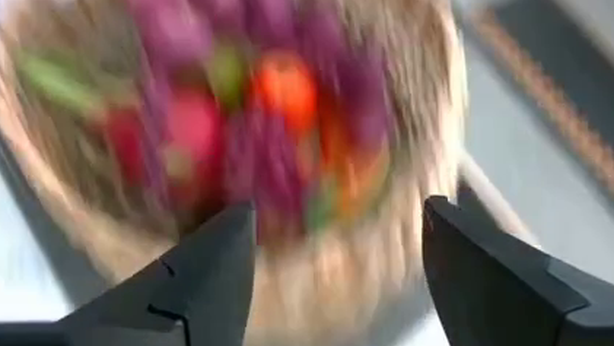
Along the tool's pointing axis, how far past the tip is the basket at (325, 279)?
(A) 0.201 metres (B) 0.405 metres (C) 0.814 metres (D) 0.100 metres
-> D
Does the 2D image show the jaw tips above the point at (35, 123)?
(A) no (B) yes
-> A
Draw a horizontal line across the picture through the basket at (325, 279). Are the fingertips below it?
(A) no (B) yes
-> A
